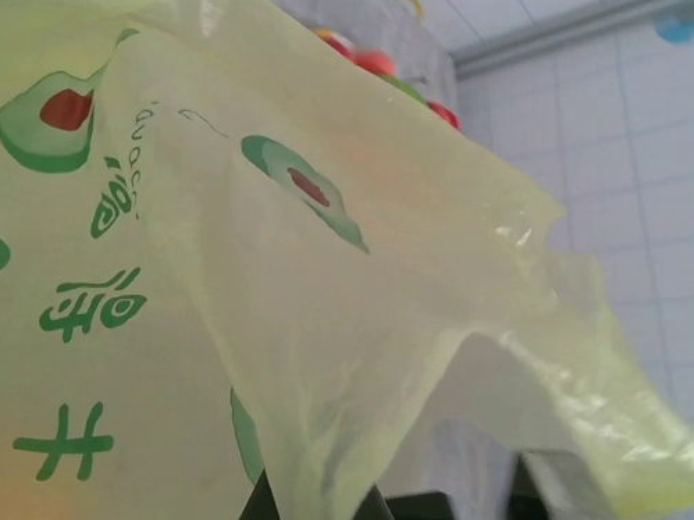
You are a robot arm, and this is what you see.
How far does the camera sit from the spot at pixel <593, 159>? 28.8 in
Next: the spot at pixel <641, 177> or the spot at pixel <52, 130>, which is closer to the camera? the spot at pixel <52, 130>
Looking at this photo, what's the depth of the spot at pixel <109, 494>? 7.5 in
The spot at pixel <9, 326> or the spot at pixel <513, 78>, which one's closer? the spot at pixel <9, 326>
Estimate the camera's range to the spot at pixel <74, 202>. 7.9 in
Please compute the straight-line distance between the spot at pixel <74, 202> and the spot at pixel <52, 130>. 1.1 in
